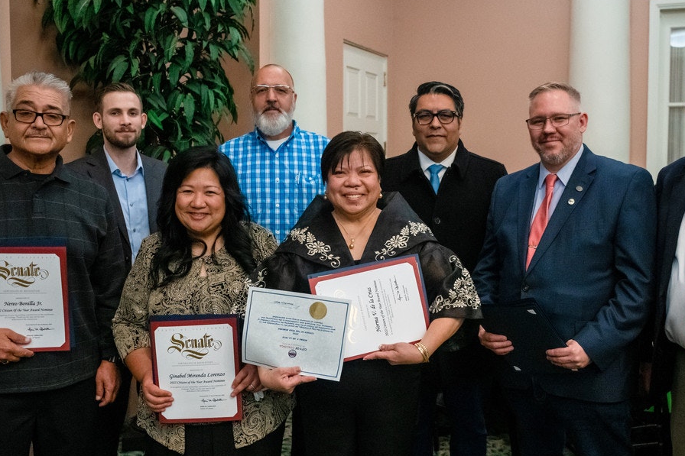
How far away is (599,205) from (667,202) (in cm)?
21

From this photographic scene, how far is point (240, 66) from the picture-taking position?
476 centimetres

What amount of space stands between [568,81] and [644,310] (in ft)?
12.7

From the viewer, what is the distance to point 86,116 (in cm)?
380

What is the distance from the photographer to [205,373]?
1871 millimetres

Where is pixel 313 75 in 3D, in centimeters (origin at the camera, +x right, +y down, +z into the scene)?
(-20, -108, 453)

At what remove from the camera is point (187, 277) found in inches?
76.3

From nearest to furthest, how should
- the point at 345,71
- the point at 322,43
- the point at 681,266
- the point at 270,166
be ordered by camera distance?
the point at 681,266
the point at 270,166
the point at 322,43
the point at 345,71

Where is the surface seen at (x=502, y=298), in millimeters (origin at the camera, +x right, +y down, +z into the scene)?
(581, 254, 2302)

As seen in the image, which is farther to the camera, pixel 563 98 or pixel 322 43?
pixel 322 43

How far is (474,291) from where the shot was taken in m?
1.95

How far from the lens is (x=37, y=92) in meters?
1.96

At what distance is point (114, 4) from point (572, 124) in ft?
7.96

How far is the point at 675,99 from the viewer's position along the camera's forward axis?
5261mm

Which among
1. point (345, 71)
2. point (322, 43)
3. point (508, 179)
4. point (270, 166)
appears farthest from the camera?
point (345, 71)

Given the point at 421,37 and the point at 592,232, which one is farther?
the point at 421,37

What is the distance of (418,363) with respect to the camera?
1.89 metres

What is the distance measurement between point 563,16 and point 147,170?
4143 mm

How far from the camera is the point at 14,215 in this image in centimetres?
197

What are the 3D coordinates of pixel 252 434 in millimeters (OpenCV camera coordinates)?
(-263, 608, 1924)

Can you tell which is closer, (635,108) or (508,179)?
(508,179)

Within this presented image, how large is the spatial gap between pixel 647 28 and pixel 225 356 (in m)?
4.87

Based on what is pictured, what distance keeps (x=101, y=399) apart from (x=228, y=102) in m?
1.93
